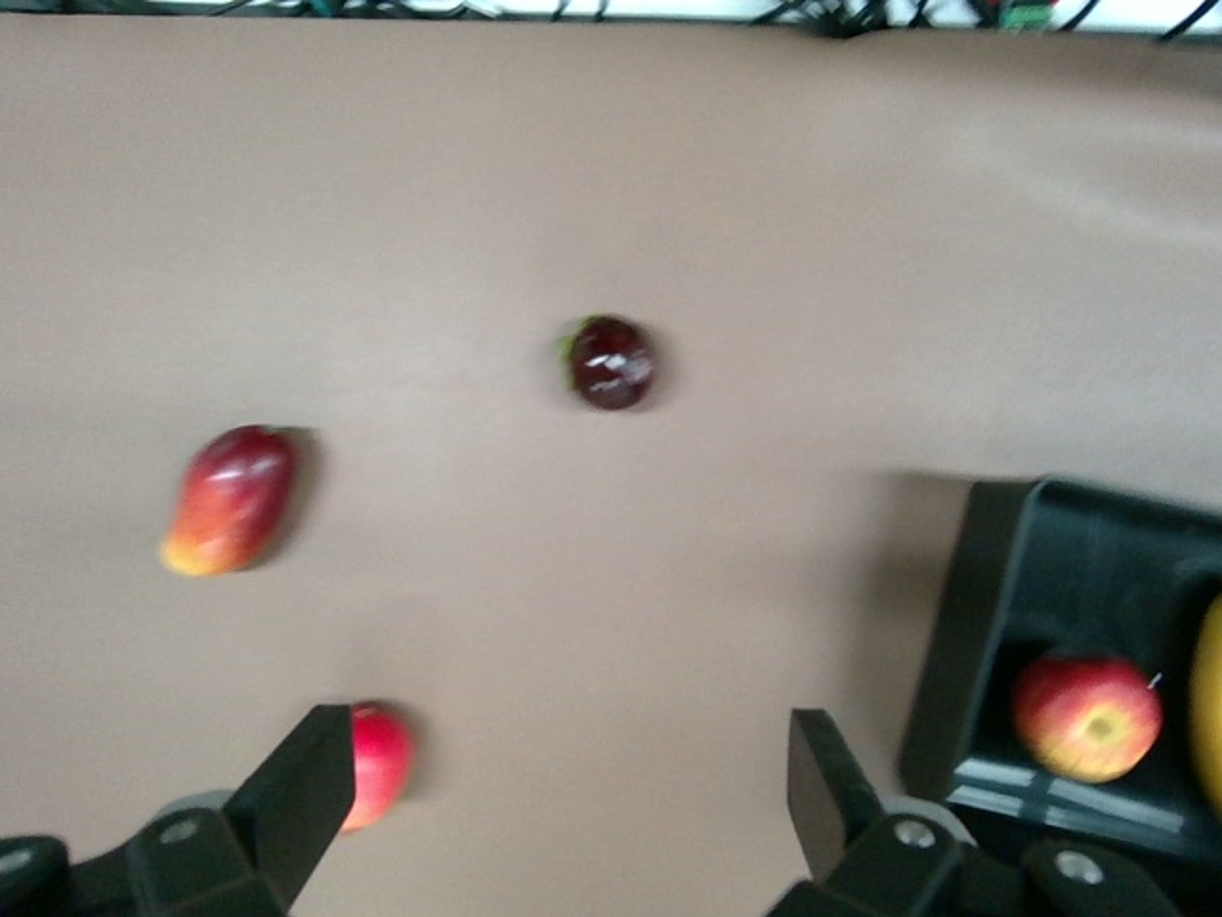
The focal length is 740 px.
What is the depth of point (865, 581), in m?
0.507
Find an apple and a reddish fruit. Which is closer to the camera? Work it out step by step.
Apple: at (1089, 711), depth ≈ 43.7 cm
Reddish fruit: at (239, 482), depth ≈ 48.5 cm
Comparison: 43.7 < 48.5
Answer: apple
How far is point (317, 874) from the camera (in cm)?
56.1
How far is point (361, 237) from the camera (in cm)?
52.0
